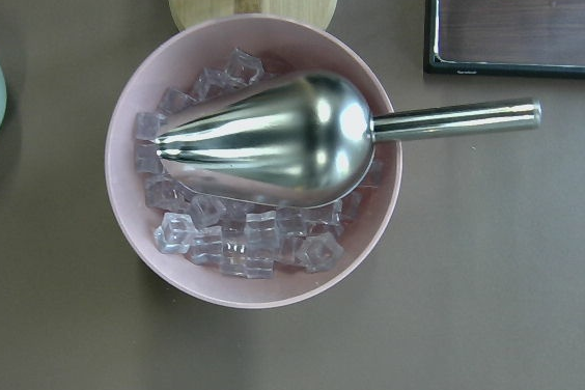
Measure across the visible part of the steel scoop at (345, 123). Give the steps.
True span ≈ 7.1 cm
Opposite edges: (329, 73), (363, 175)
Apparent span = sqrt((363 - 329)^2 + (175 - 73)^2) = 108 px
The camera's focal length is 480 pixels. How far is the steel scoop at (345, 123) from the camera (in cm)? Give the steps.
Depth = focal length * true span / apparent span = 480 * 7.1 / 108 = 31.6 cm
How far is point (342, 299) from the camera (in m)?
0.408
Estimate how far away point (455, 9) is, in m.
0.416
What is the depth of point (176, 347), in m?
0.413
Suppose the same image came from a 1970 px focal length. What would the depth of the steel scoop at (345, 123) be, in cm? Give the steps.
Depth = focal length * true span / apparent span = 1970 * 7.1 / 108 = 129.5 cm
